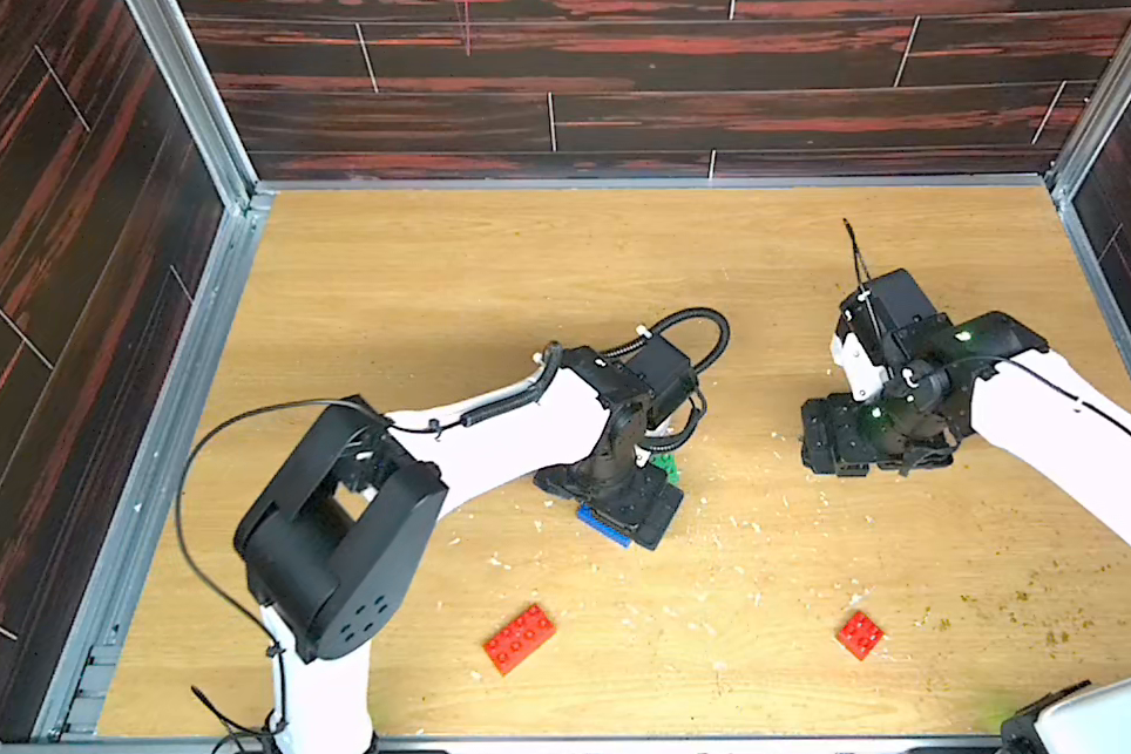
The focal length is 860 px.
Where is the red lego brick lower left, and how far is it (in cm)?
(525, 636), 82.9 cm
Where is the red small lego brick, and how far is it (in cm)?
(861, 636), 82.6 cm
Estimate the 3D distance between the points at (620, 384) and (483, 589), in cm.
33.9
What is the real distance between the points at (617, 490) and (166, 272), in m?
0.675
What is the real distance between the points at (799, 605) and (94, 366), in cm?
78.5
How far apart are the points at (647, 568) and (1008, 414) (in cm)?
44.5
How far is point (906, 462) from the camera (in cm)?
75.6
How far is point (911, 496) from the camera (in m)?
0.929
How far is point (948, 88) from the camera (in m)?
1.131
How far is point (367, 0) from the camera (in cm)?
100.7
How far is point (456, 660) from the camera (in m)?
0.827
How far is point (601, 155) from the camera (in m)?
1.219
